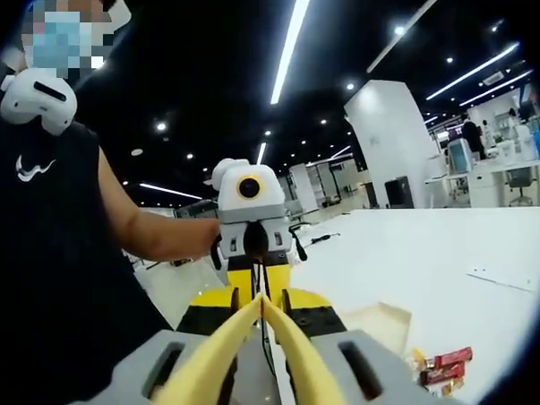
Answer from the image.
What is the Euclidean distance between the container seen at <386, 320> and pixel <377, 93>, in feet? Digits only. 10.6
What is the Euclidean distance between pixel <195, 289> and pixel <179, 347>, in feet? Digits only. 12.5
What is the Euclidean distance between pixel <295, 79> and pixel <274, 180>, in feet? Digits only. 9.7
What is the Euclidean distance between pixel <346, 82> and pixel <250, 178>, in feet? Digits only. 11.4
Give me the range from the camera to the container seen at <386, 320>. I need it in feet. Digits only. 1.1
quick q: pixel <195, 289> farther from cam than pixel <274, 180>? Answer yes or no. Yes
